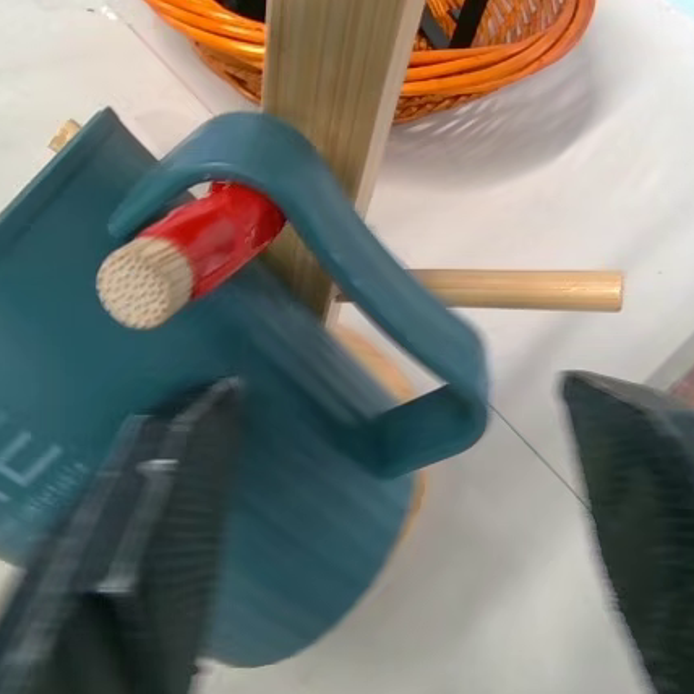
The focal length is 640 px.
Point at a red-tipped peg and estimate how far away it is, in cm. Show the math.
Location: (182, 252)
Edge pixels: (164, 217), (211, 289)
Apparent span = √((211 - 164)² + (289 - 217)²) = 86 px
Actual span ≈ 1.1 cm
Distance = focal length × actual span / apparent span = 640 × 1.1 / 86 = 8.2 cm
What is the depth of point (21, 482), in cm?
9.5
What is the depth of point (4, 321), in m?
0.087
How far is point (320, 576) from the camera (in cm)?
13.0
